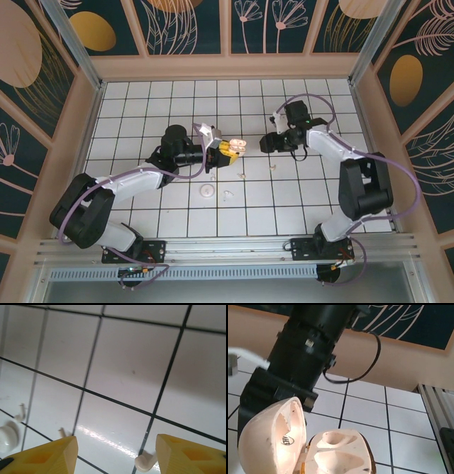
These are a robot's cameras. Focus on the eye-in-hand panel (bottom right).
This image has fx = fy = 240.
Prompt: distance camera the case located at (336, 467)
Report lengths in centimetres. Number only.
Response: 7

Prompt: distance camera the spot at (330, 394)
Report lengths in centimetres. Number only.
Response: 56

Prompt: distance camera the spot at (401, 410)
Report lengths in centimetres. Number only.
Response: 55

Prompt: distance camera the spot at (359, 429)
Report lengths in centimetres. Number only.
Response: 46

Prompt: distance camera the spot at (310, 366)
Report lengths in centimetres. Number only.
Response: 23

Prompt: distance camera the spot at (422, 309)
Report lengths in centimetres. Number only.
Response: 61

